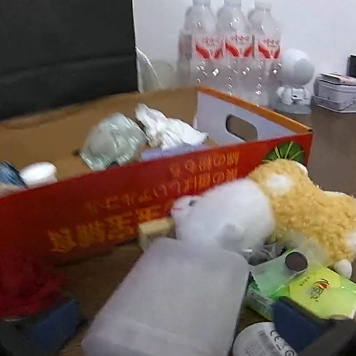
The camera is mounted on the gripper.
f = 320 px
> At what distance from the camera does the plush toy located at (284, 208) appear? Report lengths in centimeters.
Close to 20.6 cm.
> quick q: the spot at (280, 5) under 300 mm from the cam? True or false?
False.
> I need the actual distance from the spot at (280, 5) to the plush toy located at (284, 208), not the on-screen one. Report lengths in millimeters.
About 550 mm.
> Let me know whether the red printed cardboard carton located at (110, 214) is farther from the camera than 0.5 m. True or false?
False.
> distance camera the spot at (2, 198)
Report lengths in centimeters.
Maybe 18.2 cm.
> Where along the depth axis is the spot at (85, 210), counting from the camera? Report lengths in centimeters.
That's 21.0 cm.
